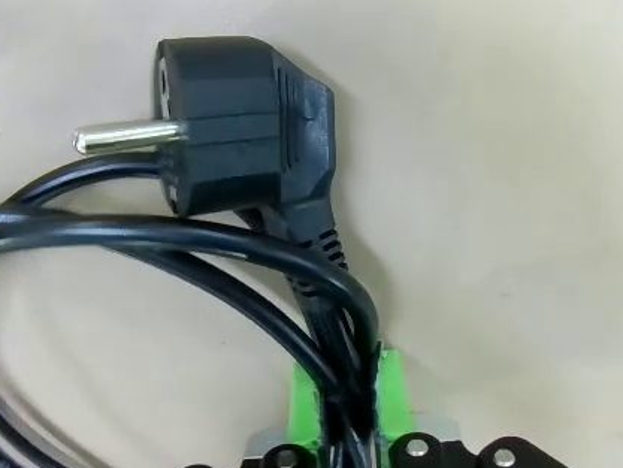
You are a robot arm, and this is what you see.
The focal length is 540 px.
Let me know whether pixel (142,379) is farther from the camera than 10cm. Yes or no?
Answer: yes
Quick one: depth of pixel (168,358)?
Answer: 15.8cm
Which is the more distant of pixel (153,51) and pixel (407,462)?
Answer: pixel (153,51)
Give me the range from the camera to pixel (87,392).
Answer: 16.5cm
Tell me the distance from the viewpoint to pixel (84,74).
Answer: 12.8cm
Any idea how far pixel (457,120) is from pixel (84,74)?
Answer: 9.5cm
